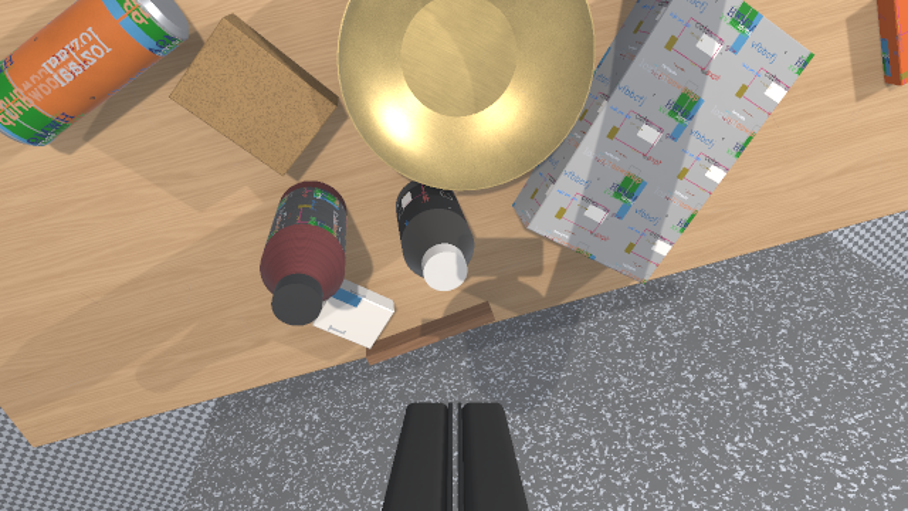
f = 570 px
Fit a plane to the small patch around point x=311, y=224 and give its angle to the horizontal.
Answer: 90 deg
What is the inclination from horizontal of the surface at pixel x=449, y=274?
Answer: 0 deg
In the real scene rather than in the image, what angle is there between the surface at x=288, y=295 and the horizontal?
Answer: 0 deg
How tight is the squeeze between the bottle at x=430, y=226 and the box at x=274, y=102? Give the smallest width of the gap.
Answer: 9 cm
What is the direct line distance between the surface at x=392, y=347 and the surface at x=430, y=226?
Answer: 17 cm
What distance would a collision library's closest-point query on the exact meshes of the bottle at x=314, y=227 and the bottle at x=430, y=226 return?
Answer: 4 cm
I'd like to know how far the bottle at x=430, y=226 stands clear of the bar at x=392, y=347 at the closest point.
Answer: 9 cm
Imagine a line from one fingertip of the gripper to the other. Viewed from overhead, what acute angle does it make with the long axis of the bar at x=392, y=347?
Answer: 18 deg
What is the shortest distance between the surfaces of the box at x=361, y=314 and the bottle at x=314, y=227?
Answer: 3 cm
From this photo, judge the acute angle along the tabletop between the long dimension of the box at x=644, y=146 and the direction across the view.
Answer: 61 deg
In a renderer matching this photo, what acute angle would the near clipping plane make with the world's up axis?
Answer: 62 deg
